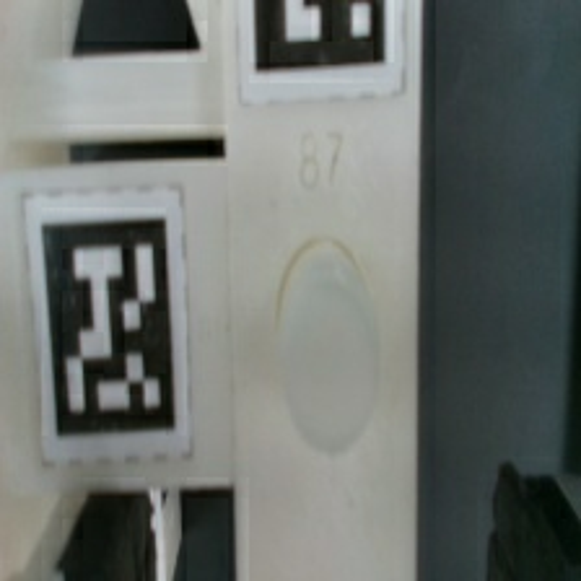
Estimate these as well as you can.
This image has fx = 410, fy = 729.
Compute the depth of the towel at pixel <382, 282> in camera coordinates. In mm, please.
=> towel not visible
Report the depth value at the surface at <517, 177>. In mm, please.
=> 166 millimeters
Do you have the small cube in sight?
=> no
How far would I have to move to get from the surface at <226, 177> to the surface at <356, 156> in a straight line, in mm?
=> 21 millimeters
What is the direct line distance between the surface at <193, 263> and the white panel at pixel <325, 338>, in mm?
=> 23 millimeters
